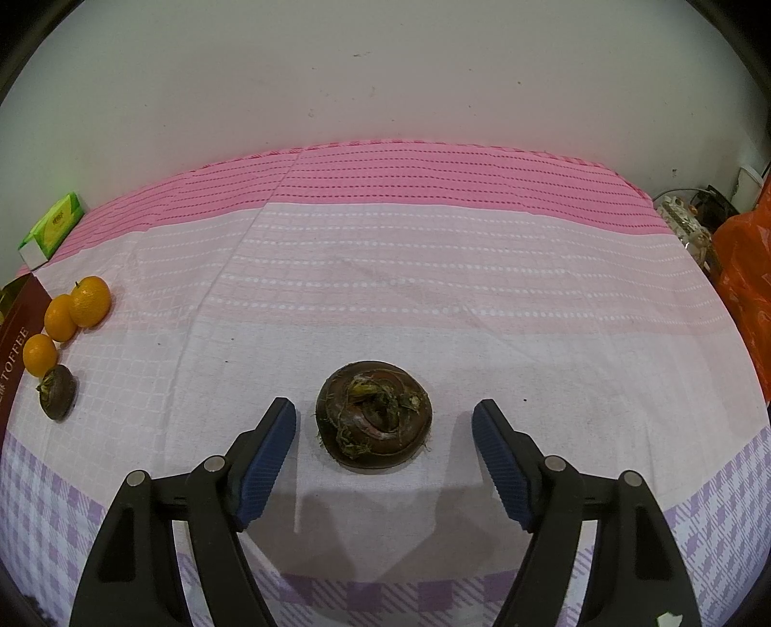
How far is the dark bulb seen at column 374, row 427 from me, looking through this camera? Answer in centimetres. That's 9.4 cm.
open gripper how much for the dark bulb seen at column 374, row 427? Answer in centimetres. 4.1 cm
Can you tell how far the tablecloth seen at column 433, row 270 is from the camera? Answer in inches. It's roughly 6.9 in from the lens.
